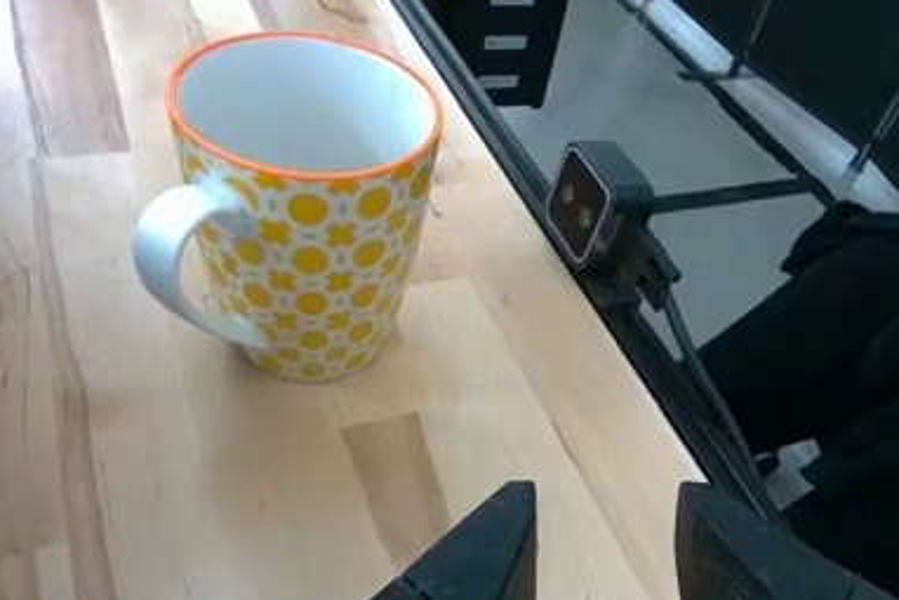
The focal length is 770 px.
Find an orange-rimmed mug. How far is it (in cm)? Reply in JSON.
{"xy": [302, 116], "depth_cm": 27.6}
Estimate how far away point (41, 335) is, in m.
0.29
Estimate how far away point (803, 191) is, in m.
2.14
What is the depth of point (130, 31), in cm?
43.9
